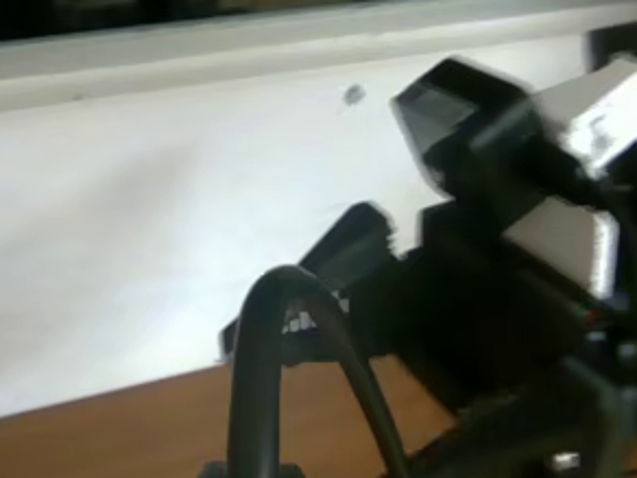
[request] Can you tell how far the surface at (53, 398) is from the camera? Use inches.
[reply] roughly 29.0 in
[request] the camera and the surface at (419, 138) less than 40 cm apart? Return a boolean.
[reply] true
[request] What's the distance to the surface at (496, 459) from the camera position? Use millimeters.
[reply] roughly 193 mm
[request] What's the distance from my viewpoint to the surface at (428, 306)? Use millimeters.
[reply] roughly 276 mm
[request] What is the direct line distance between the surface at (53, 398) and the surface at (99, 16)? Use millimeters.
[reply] roughly 405 mm
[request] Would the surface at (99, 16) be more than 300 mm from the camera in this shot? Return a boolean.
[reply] true
